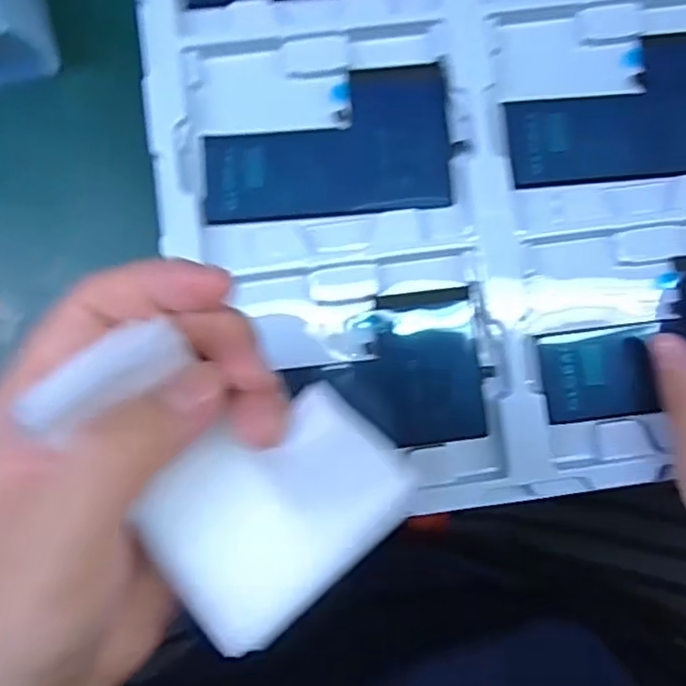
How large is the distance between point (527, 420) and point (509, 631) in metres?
0.109

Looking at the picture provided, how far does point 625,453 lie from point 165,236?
0.215 m

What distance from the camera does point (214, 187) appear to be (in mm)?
289

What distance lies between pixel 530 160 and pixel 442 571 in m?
0.220

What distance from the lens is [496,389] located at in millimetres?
286

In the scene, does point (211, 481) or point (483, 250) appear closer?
point (211, 481)

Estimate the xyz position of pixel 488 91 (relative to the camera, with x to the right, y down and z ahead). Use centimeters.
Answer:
(6.4, -11.1, 28.1)

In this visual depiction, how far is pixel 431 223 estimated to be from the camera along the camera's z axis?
0.943 feet

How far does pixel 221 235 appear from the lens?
0.947ft

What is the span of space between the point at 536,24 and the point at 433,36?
0.047 metres

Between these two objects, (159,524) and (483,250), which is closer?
(159,524)

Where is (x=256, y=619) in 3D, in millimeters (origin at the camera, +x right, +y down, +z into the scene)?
(-23, 75, 191)

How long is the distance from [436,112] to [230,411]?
0.570 feet

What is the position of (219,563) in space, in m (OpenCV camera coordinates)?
(-0.033, 0.060, 0.192)

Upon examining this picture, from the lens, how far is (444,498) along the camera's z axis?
284 millimetres

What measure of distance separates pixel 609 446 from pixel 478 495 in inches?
2.36

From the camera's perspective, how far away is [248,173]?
290mm

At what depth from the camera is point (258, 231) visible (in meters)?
0.290

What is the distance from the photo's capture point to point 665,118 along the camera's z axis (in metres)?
0.283

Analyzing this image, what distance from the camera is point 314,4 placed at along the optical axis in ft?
0.953

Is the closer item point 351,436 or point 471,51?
point 351,436
